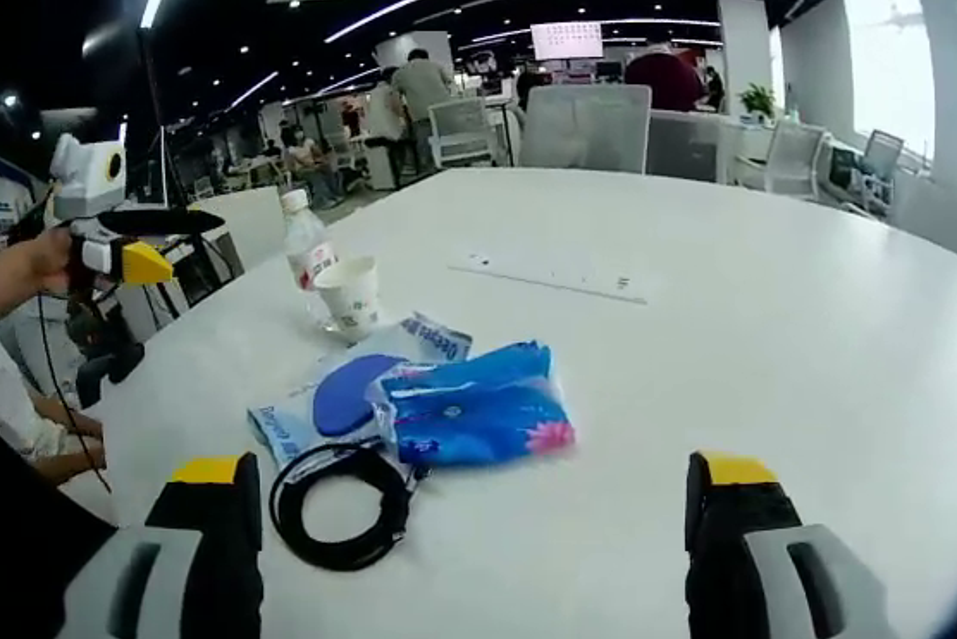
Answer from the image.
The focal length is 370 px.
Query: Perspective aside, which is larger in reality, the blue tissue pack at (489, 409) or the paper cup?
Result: blue tissue pack
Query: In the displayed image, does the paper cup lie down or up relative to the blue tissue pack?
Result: up
